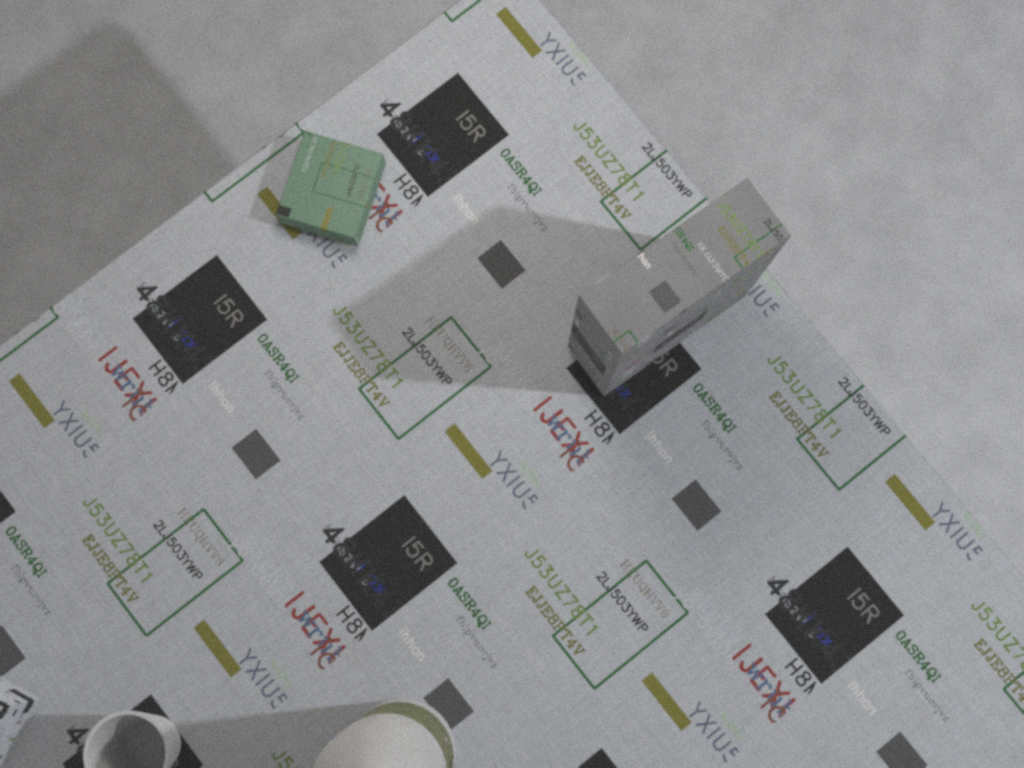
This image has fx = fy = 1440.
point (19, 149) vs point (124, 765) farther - point (19, 149)
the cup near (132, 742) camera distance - 118.1 centimeters
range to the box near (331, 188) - 122.5 centimeters
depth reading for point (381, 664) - 119.4 centimeters
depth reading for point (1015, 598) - 120.1 centimeters
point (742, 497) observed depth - 121.4 centimeters
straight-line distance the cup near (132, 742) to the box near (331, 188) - 48.8 centimeters
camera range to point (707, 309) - 112.4 centimeters
